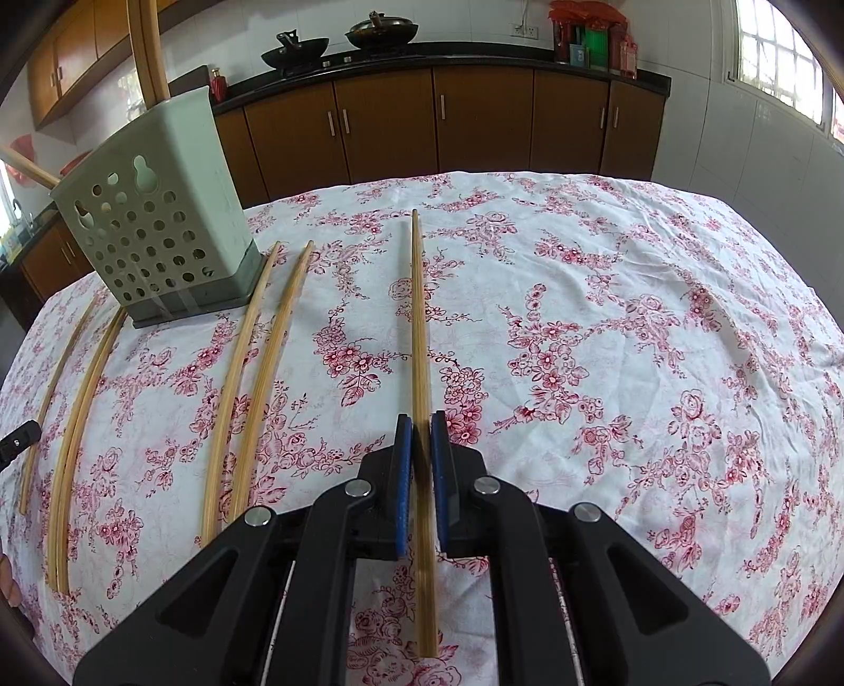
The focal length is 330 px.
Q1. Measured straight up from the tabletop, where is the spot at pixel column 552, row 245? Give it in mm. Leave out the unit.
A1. 0

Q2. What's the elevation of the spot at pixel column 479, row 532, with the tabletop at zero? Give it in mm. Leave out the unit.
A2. 42

